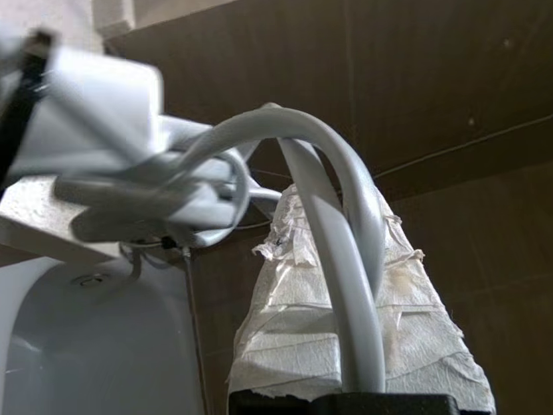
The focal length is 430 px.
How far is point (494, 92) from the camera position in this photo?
79.2 cm

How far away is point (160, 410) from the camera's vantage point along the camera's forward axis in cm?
100.9

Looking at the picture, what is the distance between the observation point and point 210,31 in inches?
21.19

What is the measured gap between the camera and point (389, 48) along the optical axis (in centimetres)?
62.6

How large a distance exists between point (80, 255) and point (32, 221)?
3.34 inches

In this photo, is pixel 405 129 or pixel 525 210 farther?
pixel 525 210

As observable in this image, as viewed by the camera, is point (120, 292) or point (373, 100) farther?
point (120, 292)

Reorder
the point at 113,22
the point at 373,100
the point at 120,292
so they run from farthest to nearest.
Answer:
the point at 120,292 > the point at 373,100 > the point at 113,22

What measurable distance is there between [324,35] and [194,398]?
36.47 inches

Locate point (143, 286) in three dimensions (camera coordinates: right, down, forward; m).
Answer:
(-0.313, 0.186, 1.022)

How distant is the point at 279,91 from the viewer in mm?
669

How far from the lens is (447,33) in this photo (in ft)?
2.029

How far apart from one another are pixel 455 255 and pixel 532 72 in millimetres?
578

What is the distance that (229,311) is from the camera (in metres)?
1.247

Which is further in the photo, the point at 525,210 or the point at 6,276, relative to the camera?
the point at 525,210

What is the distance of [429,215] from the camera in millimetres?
1229

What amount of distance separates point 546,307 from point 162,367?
39.40 inches

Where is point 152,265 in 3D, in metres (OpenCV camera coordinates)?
(-0.301, 0.140, 1.053)

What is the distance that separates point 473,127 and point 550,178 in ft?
1.480

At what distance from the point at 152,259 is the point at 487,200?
0.935 meters

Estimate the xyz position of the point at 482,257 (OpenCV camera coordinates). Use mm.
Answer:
(573, 138, 1163)

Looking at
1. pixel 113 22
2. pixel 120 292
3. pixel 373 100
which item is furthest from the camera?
pixel 120 292

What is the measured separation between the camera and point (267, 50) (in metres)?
0.586
